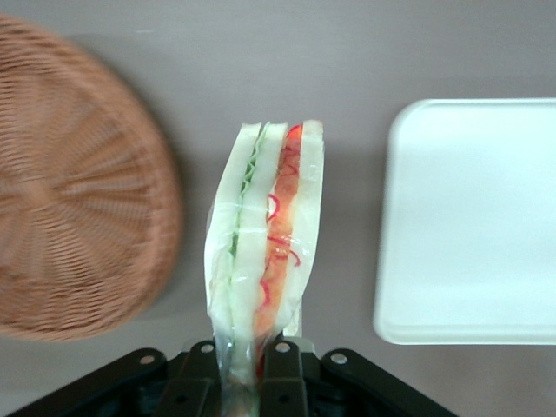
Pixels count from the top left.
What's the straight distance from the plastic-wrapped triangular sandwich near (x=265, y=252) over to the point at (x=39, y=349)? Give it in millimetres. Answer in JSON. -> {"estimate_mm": 424}
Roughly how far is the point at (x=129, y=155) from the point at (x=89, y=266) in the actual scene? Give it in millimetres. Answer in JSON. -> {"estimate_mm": 134}
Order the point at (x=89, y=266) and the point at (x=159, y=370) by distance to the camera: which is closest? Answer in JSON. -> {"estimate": "point at (x=159, y=370)"}
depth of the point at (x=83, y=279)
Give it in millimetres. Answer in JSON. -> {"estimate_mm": 361}
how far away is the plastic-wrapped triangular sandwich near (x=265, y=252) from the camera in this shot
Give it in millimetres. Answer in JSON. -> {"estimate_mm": 135}
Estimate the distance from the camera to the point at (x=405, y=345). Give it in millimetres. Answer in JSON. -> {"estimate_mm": 396}
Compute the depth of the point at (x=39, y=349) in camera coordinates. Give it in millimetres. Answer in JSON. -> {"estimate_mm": 408}
